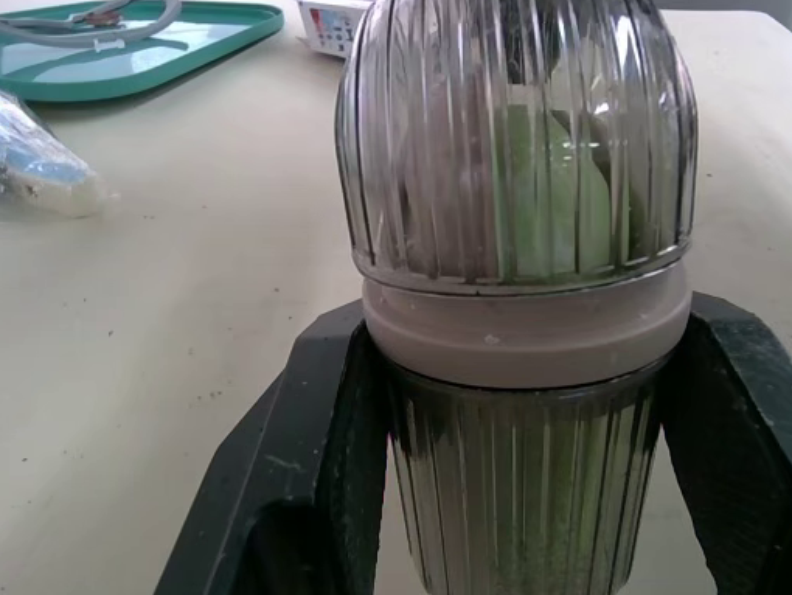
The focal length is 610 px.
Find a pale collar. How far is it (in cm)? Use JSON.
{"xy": [519, 325], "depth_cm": 6.5}
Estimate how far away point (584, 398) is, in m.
0.068
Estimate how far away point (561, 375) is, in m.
0.066
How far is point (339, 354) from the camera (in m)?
0.072
